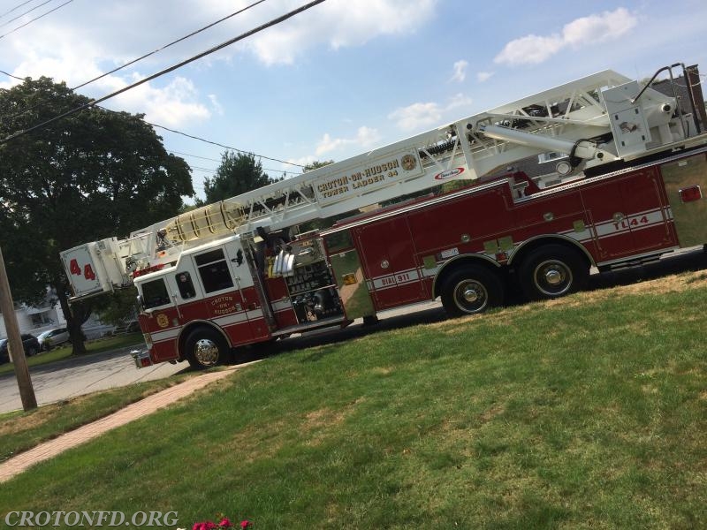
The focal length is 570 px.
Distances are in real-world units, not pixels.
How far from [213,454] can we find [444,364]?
115 inches

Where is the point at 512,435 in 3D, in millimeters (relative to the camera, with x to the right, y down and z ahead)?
(1229, 1325, 4441)

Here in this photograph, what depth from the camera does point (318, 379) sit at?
8.10 metres

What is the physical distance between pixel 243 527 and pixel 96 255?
34.2 ft

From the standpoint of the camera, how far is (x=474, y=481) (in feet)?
12.8

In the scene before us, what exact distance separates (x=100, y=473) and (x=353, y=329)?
7.62m

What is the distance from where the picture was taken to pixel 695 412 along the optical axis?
13.3 ft

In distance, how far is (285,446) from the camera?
5.57 m

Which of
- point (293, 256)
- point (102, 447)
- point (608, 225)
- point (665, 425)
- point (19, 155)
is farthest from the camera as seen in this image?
point (19, 155)

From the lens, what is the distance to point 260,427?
646 cm

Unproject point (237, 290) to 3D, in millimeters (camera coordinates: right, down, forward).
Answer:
(-2377, 515, 11727)

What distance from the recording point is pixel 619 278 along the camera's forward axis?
10.6m

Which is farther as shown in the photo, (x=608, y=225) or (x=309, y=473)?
(x=608, y=225)

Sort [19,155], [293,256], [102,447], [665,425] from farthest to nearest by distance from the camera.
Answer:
[19,155], [293,256], [102,447], [665,425]

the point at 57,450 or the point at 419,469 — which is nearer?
the point at 419,469

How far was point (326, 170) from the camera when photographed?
1124 centimetres

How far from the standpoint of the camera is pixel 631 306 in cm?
748

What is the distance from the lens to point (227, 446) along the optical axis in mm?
6070

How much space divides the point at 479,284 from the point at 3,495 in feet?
24.8

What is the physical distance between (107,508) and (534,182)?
8256 millimetres

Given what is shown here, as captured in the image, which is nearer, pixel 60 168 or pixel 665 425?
pixel 665 425

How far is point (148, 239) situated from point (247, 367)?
4396 mm

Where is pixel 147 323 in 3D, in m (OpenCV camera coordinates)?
(-4.50, 1.28, 12.51)
